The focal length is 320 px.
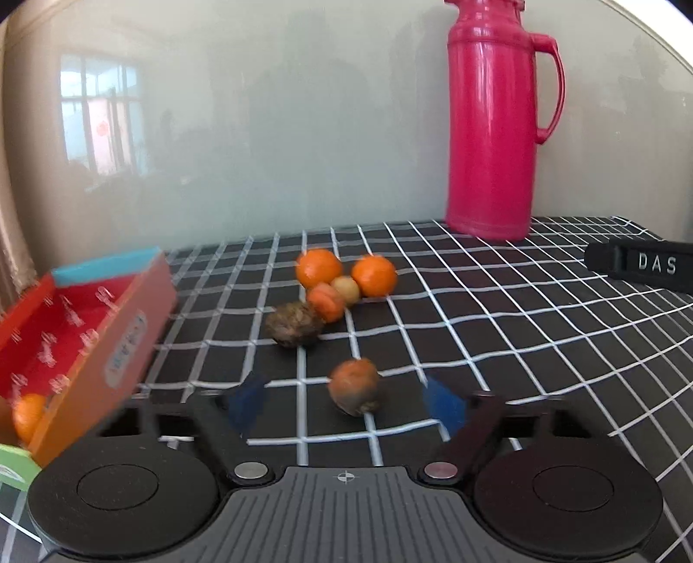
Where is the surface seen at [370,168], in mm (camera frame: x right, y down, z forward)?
(38, -199, 465)

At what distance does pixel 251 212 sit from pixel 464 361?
1.284ft

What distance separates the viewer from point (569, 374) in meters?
0.189

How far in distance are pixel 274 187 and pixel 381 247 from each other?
19.7cm

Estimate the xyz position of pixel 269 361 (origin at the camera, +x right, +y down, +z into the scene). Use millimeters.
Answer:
(-55, 45, 226)

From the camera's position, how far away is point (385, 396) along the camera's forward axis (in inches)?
7.61

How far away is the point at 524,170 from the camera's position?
0.369 meters

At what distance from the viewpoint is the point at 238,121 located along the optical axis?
405 mm

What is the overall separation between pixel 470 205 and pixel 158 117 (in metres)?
0.485

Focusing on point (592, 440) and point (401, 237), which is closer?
point (592, 440)

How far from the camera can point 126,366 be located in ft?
0.610

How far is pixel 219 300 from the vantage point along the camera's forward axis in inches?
11.96

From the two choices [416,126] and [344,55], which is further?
[416,126]

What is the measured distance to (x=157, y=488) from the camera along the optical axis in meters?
0.048

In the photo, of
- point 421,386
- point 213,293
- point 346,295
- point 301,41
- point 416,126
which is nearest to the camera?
point 421,386

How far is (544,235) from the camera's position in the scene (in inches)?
16.76

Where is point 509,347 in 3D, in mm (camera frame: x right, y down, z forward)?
(124, 37, 222)

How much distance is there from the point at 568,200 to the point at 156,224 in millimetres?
767

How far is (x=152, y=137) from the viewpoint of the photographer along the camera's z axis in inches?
15.43

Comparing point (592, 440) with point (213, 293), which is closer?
point (592, 440)

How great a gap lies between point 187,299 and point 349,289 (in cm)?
17.3

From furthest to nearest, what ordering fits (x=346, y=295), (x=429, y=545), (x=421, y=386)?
(x=346, y=295)
(x=421, y=386)
(x=429, y=545)

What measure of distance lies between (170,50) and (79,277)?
0.359m
